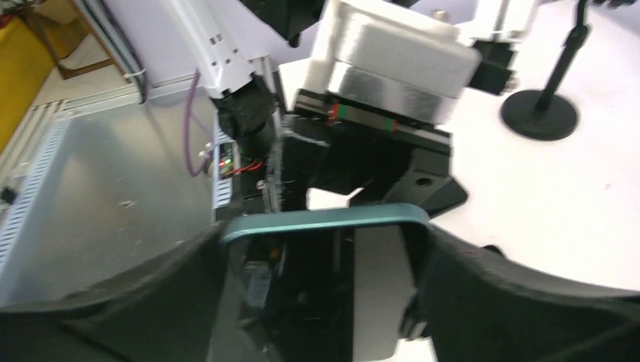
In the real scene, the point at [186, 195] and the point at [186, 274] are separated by 19 inches, point to point.
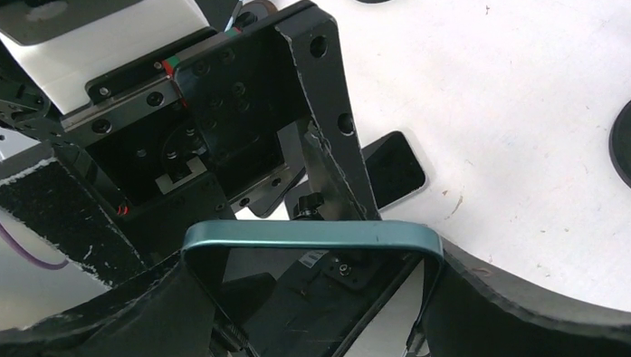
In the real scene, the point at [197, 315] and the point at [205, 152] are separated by 3 inches, point to point.
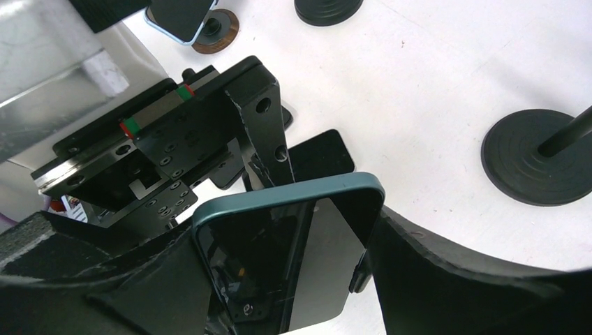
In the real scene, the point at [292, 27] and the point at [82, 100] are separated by 18 inches, point to point.
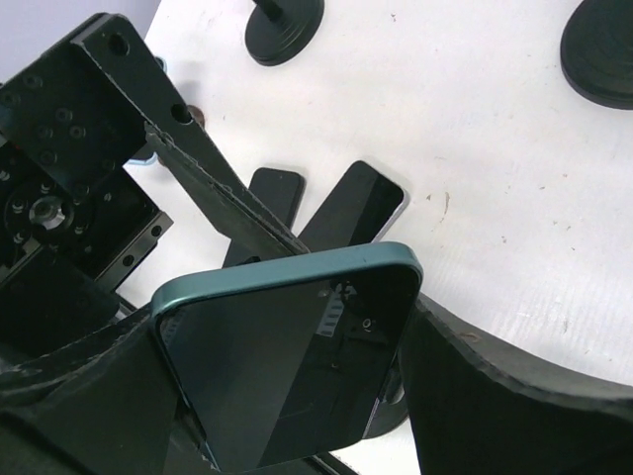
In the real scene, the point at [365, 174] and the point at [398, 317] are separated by 12 inches, point to point.
